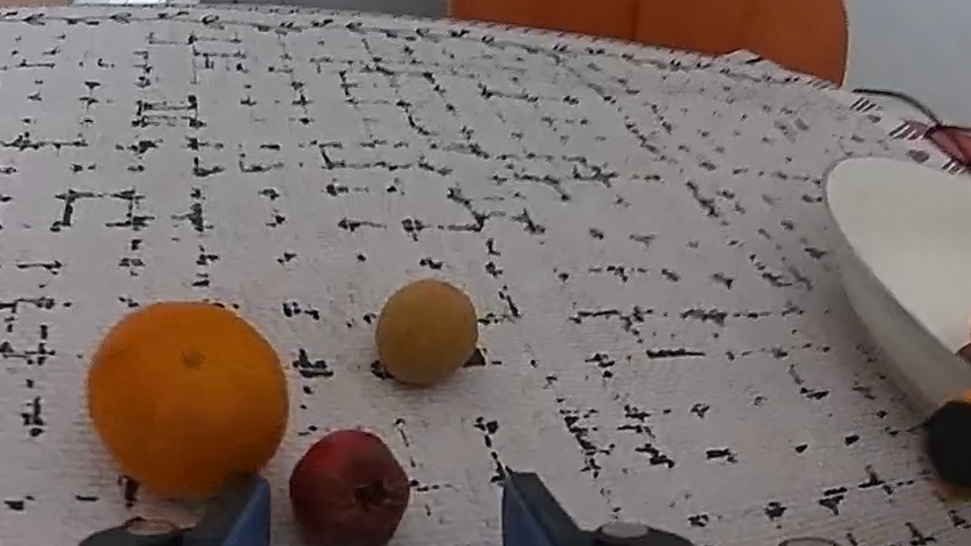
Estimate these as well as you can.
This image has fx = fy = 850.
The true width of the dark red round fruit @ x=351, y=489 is 24 millimeters.
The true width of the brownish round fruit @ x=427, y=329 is 26 millimeters.
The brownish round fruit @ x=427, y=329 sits 209 millimeters from the camera.
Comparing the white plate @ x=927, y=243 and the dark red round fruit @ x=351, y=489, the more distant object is the white plate.
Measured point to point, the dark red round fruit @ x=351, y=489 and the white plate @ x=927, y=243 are 287 millimeters apart.
